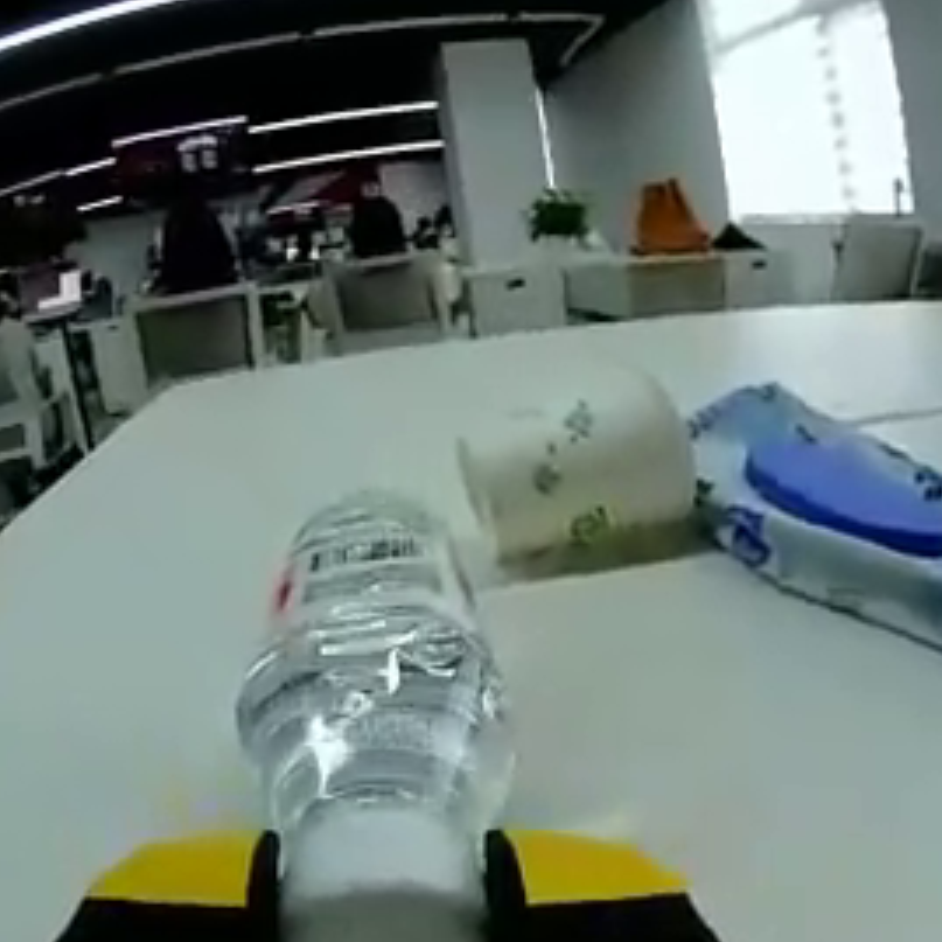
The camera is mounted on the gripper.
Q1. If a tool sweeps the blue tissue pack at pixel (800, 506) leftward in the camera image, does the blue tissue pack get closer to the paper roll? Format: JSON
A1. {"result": "yes"}

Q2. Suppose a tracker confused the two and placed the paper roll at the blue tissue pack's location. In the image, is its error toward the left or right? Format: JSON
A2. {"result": "right"}

